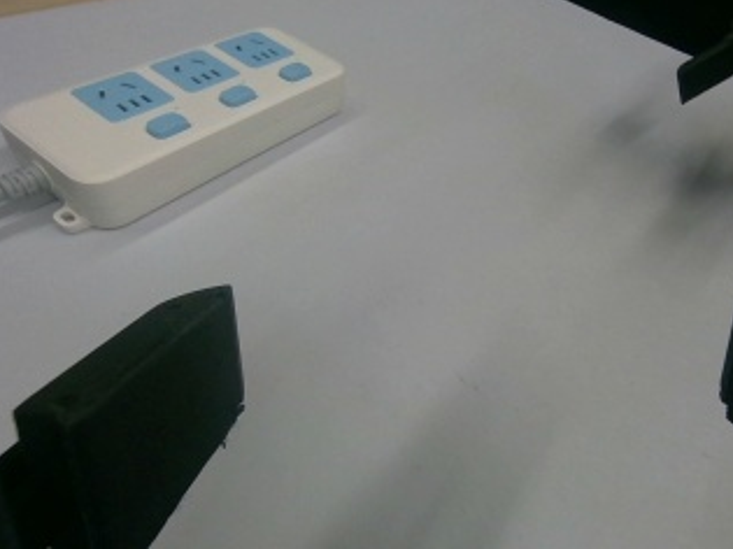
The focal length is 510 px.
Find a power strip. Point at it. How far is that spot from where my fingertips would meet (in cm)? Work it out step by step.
Where the fingertips would meet: at (478, 303), depth ≈ 11.4 cm
Power strip: at (136, 136), depth ≈ 23.2 cm
Forward = object depth − fingertip depth = 23.2 − 11.4 = 11.8 cm
Right of the fingertips ≈ -14.8 cm
Down from the fingertips ≈ -7.0 cm
Total distance = √(forward² + right² + down²) = √(11.8² + (-14.8)² + (-7.0)²) = 20.2 cm
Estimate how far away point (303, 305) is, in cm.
22.7
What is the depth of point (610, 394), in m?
0.230
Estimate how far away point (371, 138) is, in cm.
31.7
